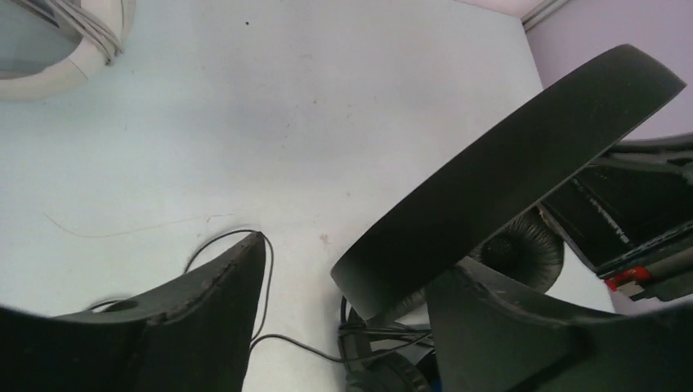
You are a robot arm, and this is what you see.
Q1. Could you tell me how far apart the spot at 560,367 and the spot at 672,43 really are, in metres?
A1. ~0.850 meters

Q2. what is distance of the spot at 377,311 to the camera
Measure in metres.
A2. ~0.107 meters

Q3. How much distance separates the camera from the spot at 106,181, in metres?
A3. ~0.343 meters

Q4. Between the spot at 401,337 and the spot at 673,29, what's the distance, in metres?
A4. ~0.726 meters

Q5. What distance is there between the spot at 106,181 and the spot at 377,311, in metres?
A5. ~0.345 meters

Q6. Tell which is farther away: the spot at 560,367 or the spot at 672,43.
A6. the spot at 672,43

Q7. If you measured from the camera, how much farther would the spot at 673,29 be than the spot at 401,337, in metres?
A7. ~0.180 meters

Q8. Please verify whether the lens is less than 0.5 meters from the spot at 522,86.
A8. nope

